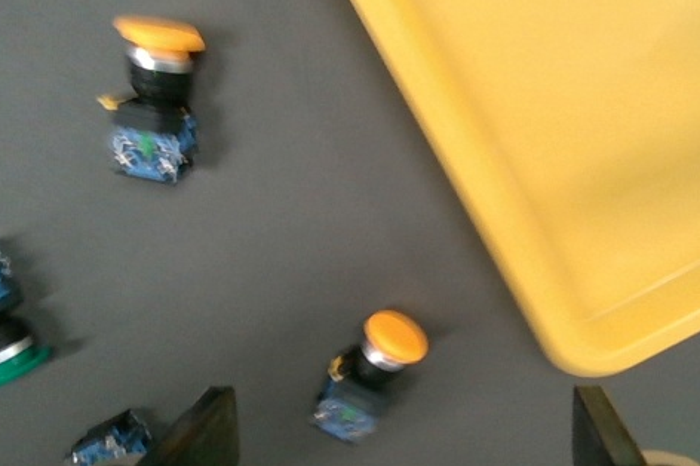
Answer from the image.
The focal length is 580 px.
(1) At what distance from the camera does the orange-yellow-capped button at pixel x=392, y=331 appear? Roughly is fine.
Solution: about 0.34 m
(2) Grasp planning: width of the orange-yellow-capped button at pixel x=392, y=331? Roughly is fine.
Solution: about 0.04 m
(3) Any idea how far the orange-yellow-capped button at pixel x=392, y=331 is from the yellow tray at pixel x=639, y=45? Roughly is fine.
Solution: about 0.22 m
